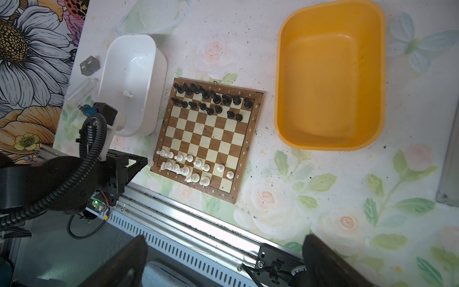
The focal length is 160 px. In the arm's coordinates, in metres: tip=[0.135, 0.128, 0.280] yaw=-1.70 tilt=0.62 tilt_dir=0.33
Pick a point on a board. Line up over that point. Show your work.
Board: at (214, 138)
Where the gripper would land: (260, 185)
Error right in the picture ≈ -0.104 m
Error up in the picture ≈ 0.102 m
Picture right, in the arm's axes = (cos(yaw), sin(yaw)) = (cos(-1.70), sin(-1.70)) = (-0.129, -0.992)
Picture up, in the arm's axes = (-sin(yaw), cos(yaw)) = (0.992, -0.129)
Move = error right · picture right + error up · picture up = -0.104 · (-0.129, -0.992) + 0.102 · (0.992, -0.129) = (0.115, 0.090) m
Goal = tip + move = (0.135, 0.128) + (0.115, 0.090) = (0.250, 0.218) m
Distance to move = √(0.115² + 0.090²) = 0.146 m
Lined up to begin with (within 0.02 m)? 0.146 ≥ 0.02, so no
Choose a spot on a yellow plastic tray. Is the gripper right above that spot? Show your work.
Yellow plastic tray: at (330, 79)
Where the gripper would land: (260, 185)
Error right in the picture ≈ 0.145 m
Error up in the picture ≈ 0.207 m
Picture right, in the arm's axes = (cos(yaw), sin(yaw)) = (cos(-1.70), sin(-1.70)) = (-0.129, -0.992)
Picture up, in the arm's axes = (-sin(yaw), cos(yaw)) = (0.992, -0.129)
Move = error right · picture right + error up · picture up = 0.145 · (-0.129, -0.992) + 0.207 · (0.992, -0.129) = (0.187, -0.171) m
Goal = tip + move = (0.135, 0.128) + (0.187, -0.171) = (0.322, -0.043) m
Distance to move = √(0.187² + (-0.171)²) = 0.253 m
Lined up (within 0.02 m)? 0.253 ≥ 0.02, so no
